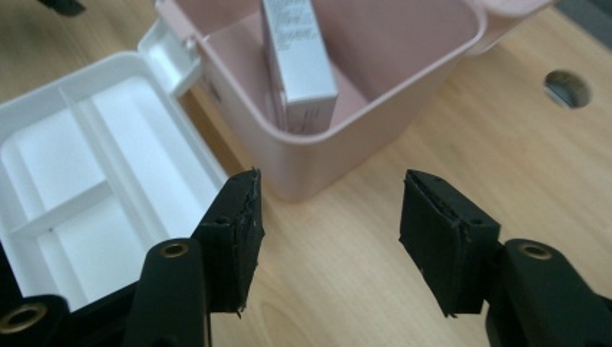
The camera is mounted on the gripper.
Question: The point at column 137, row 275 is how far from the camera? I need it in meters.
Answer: I'd say 0.243 meters.

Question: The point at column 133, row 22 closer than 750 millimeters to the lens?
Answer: Yes

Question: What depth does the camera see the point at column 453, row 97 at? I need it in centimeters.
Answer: Around 32.1 centimeters.

